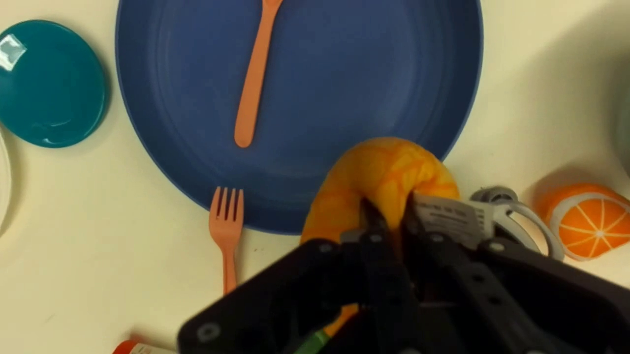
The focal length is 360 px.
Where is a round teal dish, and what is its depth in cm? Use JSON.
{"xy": [51, 89], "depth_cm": 29.2}
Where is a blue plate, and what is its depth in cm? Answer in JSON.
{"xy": [344, 83], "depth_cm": 27.3}
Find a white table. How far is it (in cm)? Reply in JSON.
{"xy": [74, 235], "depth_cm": 31.7}
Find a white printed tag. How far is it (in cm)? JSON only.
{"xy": [452, 216], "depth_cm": 13.5}
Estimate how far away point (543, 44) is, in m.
0.261
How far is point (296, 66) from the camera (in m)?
0.274
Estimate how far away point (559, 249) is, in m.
0.217
